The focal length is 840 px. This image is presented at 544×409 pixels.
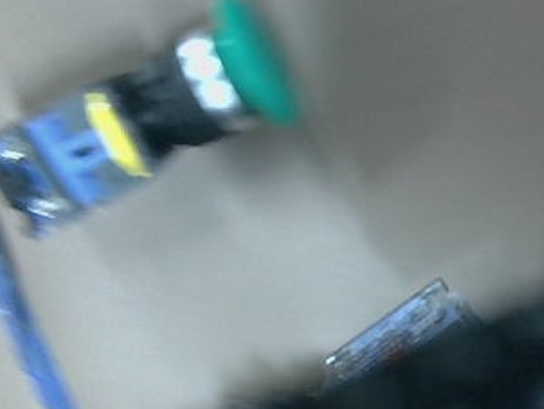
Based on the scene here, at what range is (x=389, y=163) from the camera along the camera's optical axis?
252 mm

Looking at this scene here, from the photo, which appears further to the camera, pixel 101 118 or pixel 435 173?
pixel 435 173

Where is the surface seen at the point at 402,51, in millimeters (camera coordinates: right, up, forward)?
(38, 45, 242)

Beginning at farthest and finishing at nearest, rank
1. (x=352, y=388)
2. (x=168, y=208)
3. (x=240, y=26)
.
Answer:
(x=168, y=208)
(x=240, y=26)
(x=352, y=388)

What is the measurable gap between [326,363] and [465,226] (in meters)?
0.064

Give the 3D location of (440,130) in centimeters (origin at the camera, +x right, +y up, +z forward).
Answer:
(5.0, 2.2, 24.7)

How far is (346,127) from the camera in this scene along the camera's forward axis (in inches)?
9.84

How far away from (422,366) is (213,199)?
140mm

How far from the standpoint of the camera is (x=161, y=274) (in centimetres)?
27.1

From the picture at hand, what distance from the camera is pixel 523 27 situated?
0.236 m

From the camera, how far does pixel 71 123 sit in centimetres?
22.1

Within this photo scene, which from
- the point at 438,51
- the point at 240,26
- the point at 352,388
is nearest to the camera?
the point at 352,388

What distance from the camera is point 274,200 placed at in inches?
10.20

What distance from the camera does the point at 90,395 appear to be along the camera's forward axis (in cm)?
28.6

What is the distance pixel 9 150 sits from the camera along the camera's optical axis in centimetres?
22.6

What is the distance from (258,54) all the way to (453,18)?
63 mm

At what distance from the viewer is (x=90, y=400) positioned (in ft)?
0.939

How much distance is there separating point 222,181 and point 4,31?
74mm

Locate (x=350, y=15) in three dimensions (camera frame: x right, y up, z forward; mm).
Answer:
(23, 54, 240)

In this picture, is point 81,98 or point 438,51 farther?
point 438,51

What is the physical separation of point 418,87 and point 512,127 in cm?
3.1

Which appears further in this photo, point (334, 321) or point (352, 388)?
point (334, 321)

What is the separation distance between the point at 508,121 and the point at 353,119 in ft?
0.153
